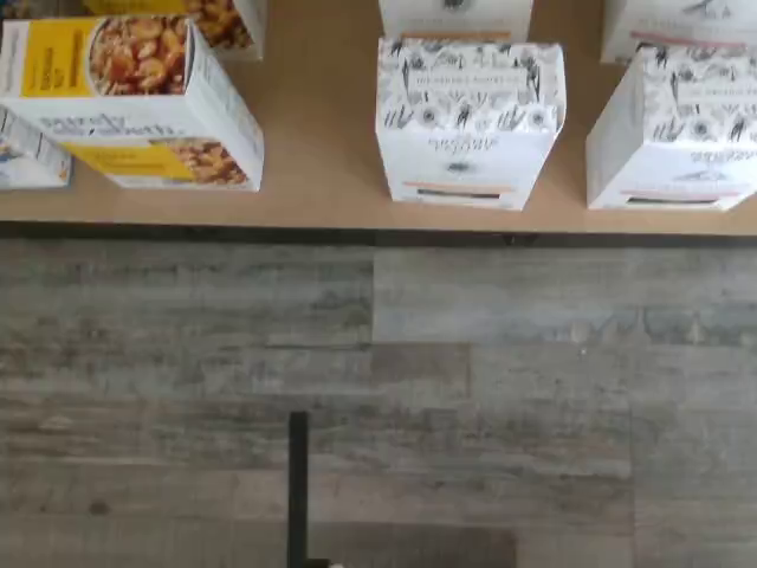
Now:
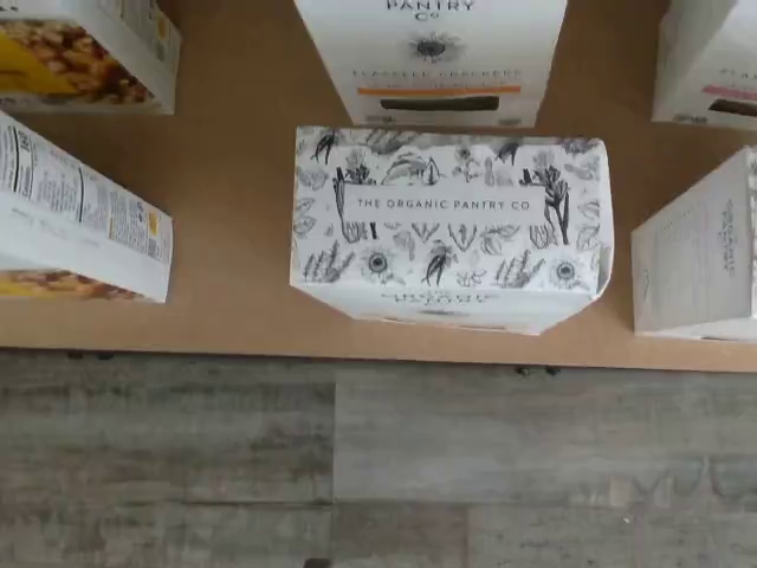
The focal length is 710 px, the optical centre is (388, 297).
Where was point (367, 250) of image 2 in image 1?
[422, 109]
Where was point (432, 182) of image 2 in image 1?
[461, 67]
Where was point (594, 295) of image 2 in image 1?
[554, 134]
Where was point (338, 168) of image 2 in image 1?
[405, 60]
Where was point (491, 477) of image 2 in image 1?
[487, 324]
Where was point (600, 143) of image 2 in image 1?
[557, 44]
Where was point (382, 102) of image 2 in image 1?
hidden
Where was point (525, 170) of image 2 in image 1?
[515, 59]
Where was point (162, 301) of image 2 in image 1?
[257, 190]
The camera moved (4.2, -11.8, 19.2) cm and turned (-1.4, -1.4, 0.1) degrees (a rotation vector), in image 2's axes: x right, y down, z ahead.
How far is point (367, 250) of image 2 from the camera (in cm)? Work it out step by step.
In image 1: (422, 109)
Lens distortion: small
Without the rotation = (422, 109) rotated by (1.4, 1.4, -0.1) degrees = (439, 90)
Disparity in y = 90 - 250 = -160 px
Pixels from centre = 90 - 297 = -207 px
Depth = (focal length × move down - pixels from centre × move ahead) / disparity = (710 × (-11.8) - (-207) × 19.2) / (-160) = (-8378 - (-3974.4)) / (-160) = -4403.6 / (-160) = 27.5 cm
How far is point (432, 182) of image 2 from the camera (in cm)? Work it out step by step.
In image 1: (461, 67)
Lens distortion: small
Without the rotation = (461, 67) rotated by (1.4, 1.4, -0.1) degrees = (479, 47)
Disparity in y = 47 - 182 = -135 px
Pixels from centre = 47 - 297 = -250 px
Depth = (focal length × move down - pixels from centre × move ahead) / disparity = (710 × (-11.8) - (-250) × 19.2) / (-135) = (-8378 - (-4800)) / (-135) = -3578 / (-135) = 26.5 cm
